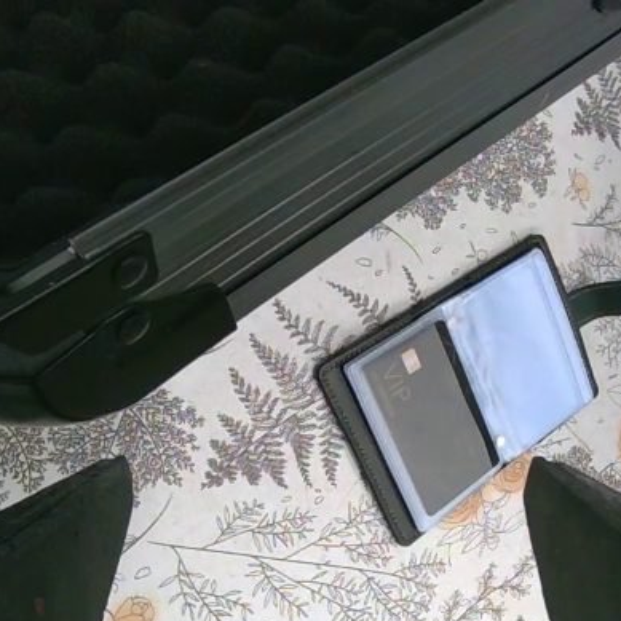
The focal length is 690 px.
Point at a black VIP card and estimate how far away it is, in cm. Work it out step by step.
Position in the image: (415, 375)
Endpoints: (402, 342), (462, 492)
Size in the image = √((462 - 402)² + (492 - 342)²) = 162 px
Actual size ≈ 8.5 cm
Distance = focal length × actual size / size in the image = 690 × 8.5 / 162 = 36.2 cm
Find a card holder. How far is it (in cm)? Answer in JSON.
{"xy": [463, 382], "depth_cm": 35.0}
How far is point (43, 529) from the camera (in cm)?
10.4
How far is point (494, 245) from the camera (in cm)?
37.0
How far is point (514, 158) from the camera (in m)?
0.373
